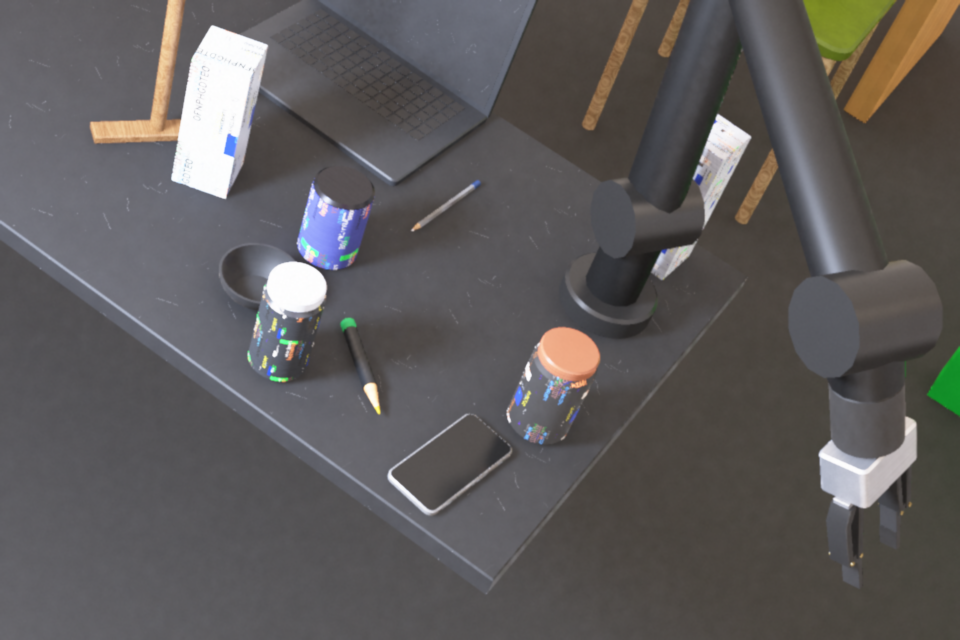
[request] Could you estimate how far point <483, 52> is from the camera? Reply in plain English.
[reply] The range from the camera to point <483, 52> is 2.06m.
[request] what is distance of the laptop at <391, 73> to the camera
Reply in plain English.
[reply] The camera is separated from the laptop at <391, 73> by 2.11m.
[request] Distance from camera to the jar at <554, 385>: does it exceed 2.7m?
[reply] No.
[request] What's the distance from my viewpoint to point <803, 51>? Reply in plain English.
[reply] From where the picture was taken, point <803, 51> is about 1.48m away.
[request] how far away is the phone at <449, 464> from the jar at <554, 385>
Reply in plain English.
[reply] The phone at <449, 464> lies at a distance from the jar at <554, 385> of about 0.15m.
[request] Out of point <351, 58> and the phone at <449, 464>, which one is the farther away? Reply in plain English.
[reply] Measured from the camera, the farther of point <351, 58> and the phone at <449, 464> is point <351, 58>.
[request] how far away is the laptop at <391, 73> from point <712, 141>
Reply in plain English.
[reply] A straight line from point <712, 141> to the laptop at <391, 73> would be 0.49m long.
[request] Which of point <276, 322> and point <550, 291> is at the greater distance from the camera? Reply in plain English.
[reply] As for point <276, 322> and point <550, 291>, the farther away is point <550, 291>.
